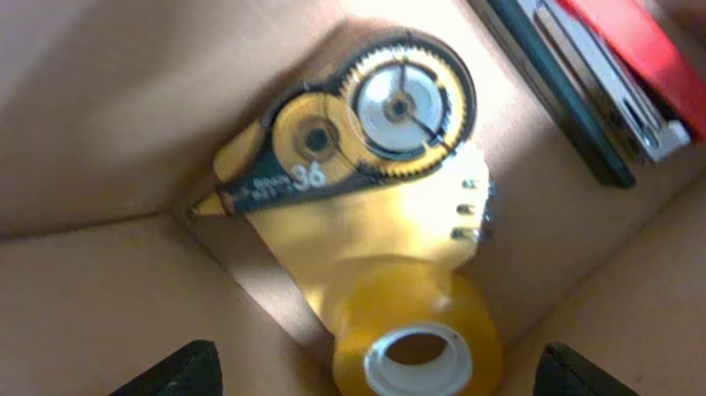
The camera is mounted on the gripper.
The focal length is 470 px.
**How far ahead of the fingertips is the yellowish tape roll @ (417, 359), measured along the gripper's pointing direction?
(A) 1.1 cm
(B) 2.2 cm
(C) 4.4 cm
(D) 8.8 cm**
(C)

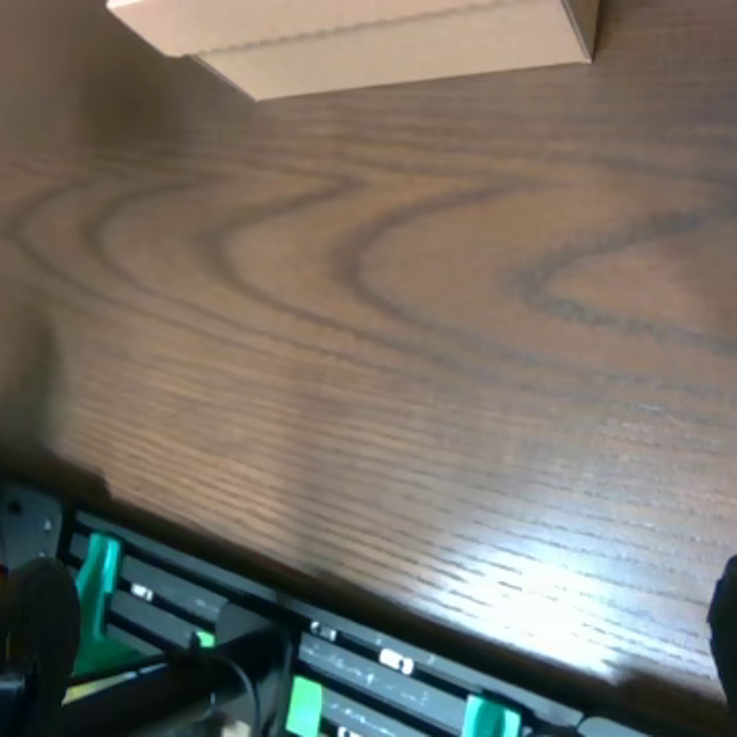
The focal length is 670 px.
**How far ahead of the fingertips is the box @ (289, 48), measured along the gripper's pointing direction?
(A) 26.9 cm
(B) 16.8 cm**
(A)

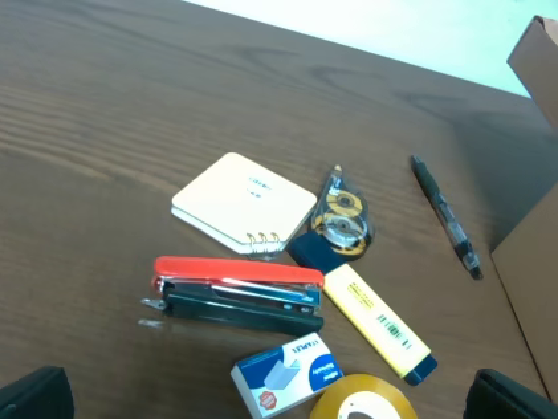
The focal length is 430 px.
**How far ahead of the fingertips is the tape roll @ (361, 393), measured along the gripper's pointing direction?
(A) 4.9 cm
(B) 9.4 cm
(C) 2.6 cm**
(B)

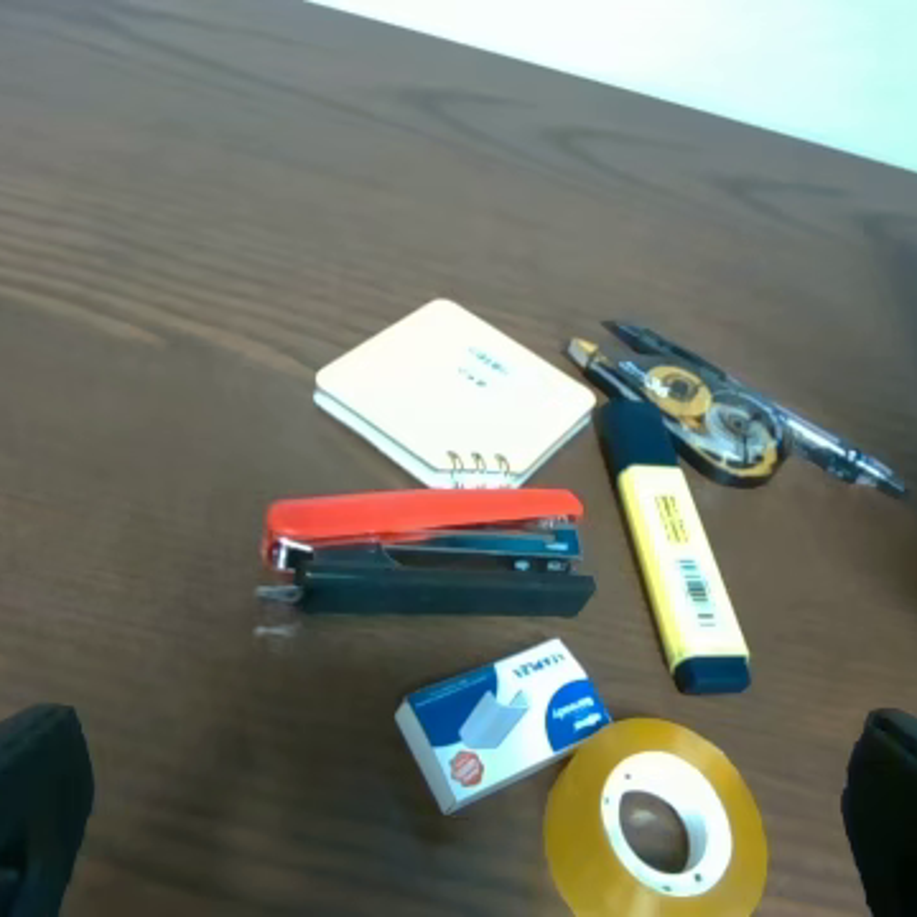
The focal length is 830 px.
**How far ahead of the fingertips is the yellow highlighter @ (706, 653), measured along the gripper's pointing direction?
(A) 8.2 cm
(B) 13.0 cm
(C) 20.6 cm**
(B)

